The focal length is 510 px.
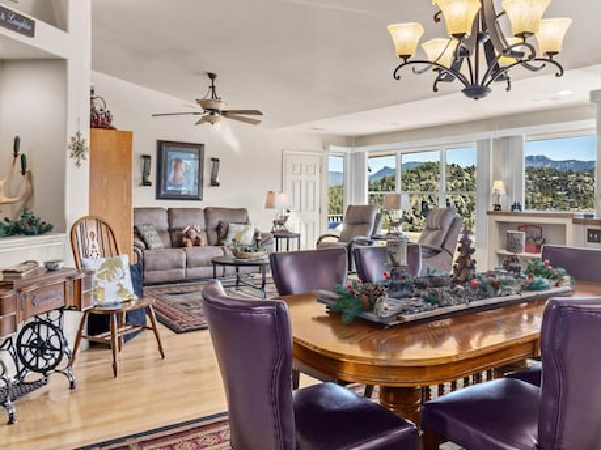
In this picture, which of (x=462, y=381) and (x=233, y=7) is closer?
(x=462, y=381)

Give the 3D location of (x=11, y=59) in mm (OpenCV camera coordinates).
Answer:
(-1936, -1113, 3552)

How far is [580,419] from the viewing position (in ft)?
4.61

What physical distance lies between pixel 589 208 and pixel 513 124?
66.4 inches

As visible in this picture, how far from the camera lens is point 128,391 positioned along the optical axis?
3.14 m

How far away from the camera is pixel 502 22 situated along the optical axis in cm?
362

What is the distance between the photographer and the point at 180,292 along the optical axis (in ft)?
21.2

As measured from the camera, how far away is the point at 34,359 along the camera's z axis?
3.24 meters

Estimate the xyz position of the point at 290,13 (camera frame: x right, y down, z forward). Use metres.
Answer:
(-0.08, -1.68, 4.03)

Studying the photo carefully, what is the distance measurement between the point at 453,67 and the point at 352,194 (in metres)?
8.10

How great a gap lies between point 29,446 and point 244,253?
3.77 meters

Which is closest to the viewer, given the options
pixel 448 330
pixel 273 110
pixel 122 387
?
pixel 448 330

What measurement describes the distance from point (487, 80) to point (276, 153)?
704cm

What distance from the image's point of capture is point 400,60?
470cm

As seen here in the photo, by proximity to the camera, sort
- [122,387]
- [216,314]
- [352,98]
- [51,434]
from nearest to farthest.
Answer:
[216,314] < [51,434] < [122,387] < [352,98]

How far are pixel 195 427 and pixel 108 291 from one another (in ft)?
4.50

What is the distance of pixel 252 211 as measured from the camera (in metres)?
9.07

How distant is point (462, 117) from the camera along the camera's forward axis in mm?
7840

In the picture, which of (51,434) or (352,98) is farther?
(352,98)

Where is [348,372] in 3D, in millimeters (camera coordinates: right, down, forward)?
(144, 432, 1481)

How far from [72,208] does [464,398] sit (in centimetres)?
293

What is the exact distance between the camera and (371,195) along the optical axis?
10.3 m

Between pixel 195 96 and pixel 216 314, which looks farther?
pixel 195 96
